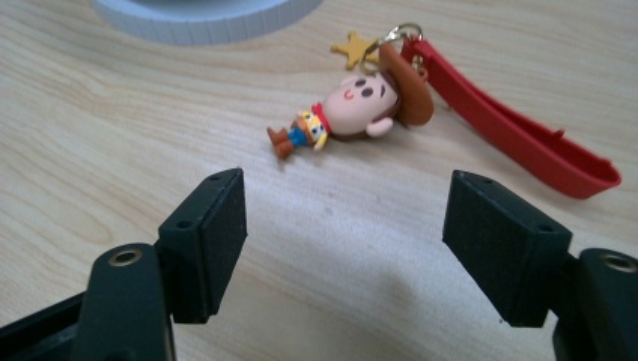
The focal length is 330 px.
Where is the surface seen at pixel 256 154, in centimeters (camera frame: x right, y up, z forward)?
(-2.9, 1.2, 15.1)

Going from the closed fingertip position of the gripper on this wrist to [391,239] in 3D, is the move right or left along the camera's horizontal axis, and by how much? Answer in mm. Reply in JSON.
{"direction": "right", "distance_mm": 21}

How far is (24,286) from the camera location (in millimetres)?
121

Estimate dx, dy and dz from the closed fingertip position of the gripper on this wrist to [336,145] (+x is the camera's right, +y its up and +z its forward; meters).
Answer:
(0.000, 0.023, 0.042)

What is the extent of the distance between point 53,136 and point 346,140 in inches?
5.49

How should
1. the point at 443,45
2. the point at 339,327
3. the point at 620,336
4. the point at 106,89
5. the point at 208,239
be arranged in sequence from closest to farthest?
the point at 620,336 → the point at 208,239 → the point at 339,327 → the point at 106,89 → the point at 443,45

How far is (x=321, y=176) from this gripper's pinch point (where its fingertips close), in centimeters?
3.6

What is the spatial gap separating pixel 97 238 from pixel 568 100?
0.235 meters

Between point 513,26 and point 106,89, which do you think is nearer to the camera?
point 106,89

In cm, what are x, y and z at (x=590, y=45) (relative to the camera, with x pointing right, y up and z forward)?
(16.3, 8.1, 19.5)

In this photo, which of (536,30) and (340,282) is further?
(536,30)

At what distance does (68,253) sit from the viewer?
127mm

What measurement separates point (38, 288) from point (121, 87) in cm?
10.1

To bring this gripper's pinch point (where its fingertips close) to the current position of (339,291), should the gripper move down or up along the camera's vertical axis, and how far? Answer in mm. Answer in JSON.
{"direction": "down", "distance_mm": 35}

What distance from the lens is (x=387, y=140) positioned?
15.6cm

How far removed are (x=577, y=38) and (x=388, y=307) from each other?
203 mm

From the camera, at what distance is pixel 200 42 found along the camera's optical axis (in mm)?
186

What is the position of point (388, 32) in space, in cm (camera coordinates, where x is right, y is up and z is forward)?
(4.2, 8.9, 19.6)

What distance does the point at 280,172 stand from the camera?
5.78 inches

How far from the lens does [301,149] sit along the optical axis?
0.153m

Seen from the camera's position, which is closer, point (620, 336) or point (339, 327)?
point (620, 336)

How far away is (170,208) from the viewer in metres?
0.137

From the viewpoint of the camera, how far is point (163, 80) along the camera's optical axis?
0.568ft

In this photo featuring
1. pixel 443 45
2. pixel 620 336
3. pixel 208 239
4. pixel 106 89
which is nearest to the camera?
pixel 620 336

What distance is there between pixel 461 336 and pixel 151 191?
0.444ft

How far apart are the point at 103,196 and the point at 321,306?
0.103 meters

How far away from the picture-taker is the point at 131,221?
0.134m
